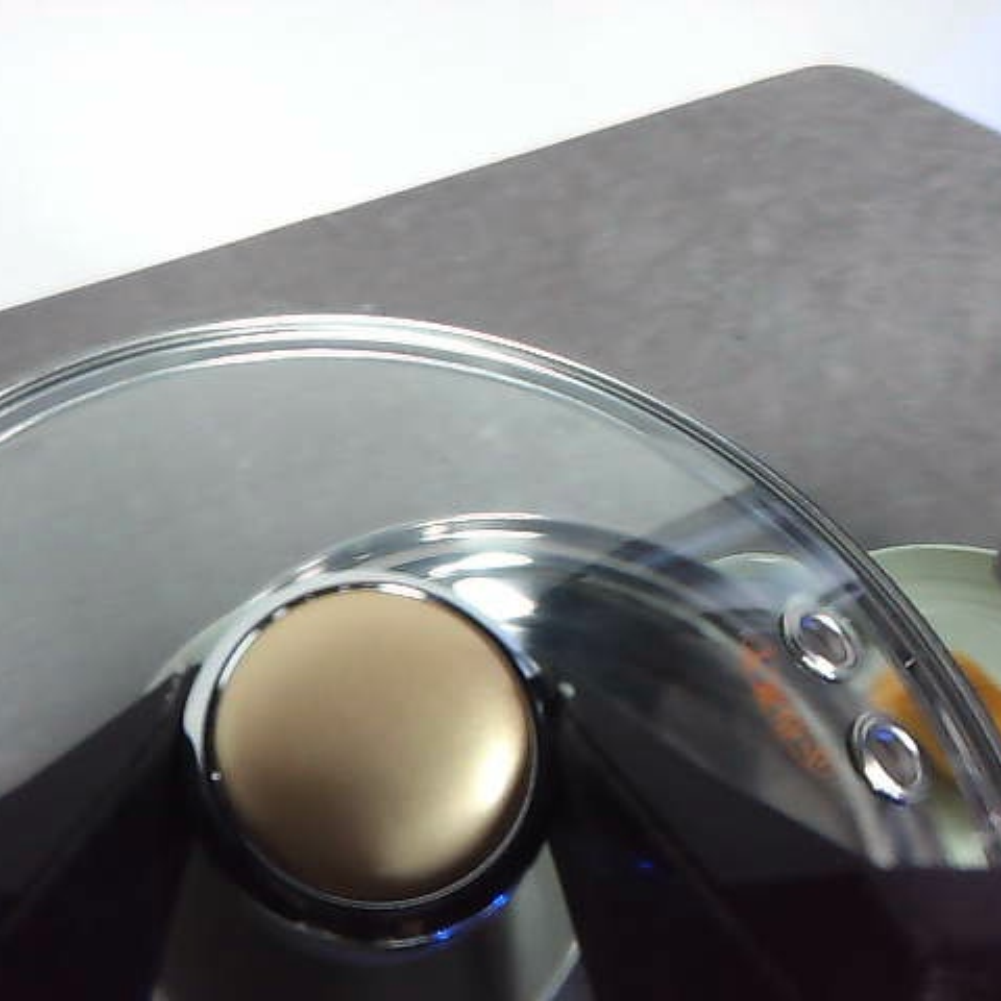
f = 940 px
Query: If the photo is rotated 180 degrees, on which side of the lid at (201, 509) does the round knob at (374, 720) appear, left or right?
Result: Left.
Query: Would it be a mistake to describe the lid as being to the left of the round knob in this photo?
Result: No.
Query: Is the sign of range_to(the lid) minus range_to(the round knob) negative or positive?
Result: Positive.
Query: If this picture were rotated 90 degrees clockwise, which of the lid or the round knob would be further left?
Result: The round knob.
